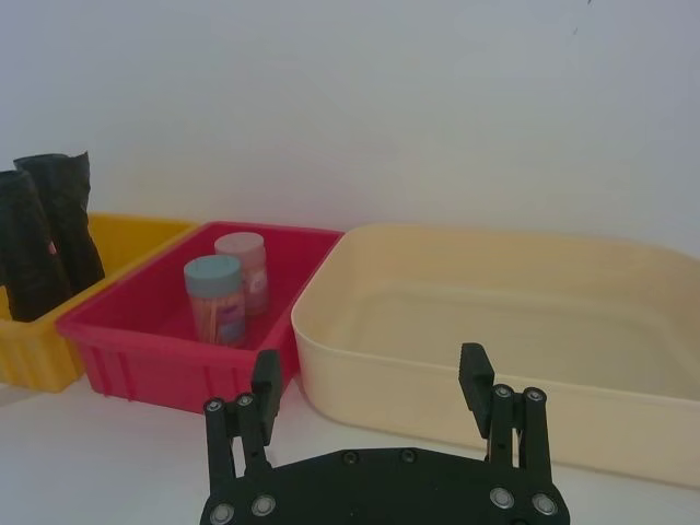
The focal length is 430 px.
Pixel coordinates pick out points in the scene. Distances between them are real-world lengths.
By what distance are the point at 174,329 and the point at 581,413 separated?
1.182 ft

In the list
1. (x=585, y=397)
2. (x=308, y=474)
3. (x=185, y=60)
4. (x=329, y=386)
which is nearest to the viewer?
(x=308, y=474)

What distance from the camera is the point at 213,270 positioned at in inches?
14.73

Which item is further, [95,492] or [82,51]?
[82,51]

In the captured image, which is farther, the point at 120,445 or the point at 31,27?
the point at 31,27

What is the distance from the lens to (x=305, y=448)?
0.308 m

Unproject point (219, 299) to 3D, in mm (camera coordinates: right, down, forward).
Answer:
(-115, 32, 371)

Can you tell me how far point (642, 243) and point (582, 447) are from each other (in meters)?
0.303

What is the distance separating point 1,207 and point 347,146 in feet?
1.097

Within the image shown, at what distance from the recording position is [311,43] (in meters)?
0.463

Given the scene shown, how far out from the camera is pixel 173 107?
529mm

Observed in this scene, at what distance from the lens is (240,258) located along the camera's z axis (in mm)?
416

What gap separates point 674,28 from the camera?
38.7cm

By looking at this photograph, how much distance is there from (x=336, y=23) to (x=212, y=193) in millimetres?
261

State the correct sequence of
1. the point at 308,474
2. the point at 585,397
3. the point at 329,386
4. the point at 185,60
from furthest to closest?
1. the point at 185,60
2. the point at 329,386
3. the point at 585,397
4. the point at 308,474

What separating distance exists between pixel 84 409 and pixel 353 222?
1.117 feet

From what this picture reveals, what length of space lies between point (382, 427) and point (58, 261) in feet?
1.095

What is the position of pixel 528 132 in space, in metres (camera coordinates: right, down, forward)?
(0.187, -0.137, 0.453)

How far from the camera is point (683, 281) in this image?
421 millimetres

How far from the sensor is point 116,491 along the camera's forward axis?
0.280 m

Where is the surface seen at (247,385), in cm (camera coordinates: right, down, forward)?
(-7.1, 8.4, 29.2)

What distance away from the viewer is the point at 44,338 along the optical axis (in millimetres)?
326

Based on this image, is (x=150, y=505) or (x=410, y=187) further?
(x=410, y=187)
